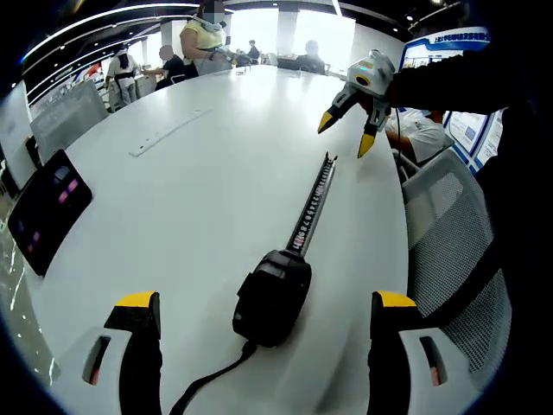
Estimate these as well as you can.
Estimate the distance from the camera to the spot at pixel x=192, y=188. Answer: 28.6 centimeters
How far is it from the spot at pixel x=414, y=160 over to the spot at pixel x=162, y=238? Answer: 121.3 centimeters
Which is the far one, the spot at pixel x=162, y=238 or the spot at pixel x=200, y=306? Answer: the spot at pixel x=162, y=238
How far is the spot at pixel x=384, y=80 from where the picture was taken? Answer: 20.8 centimeters
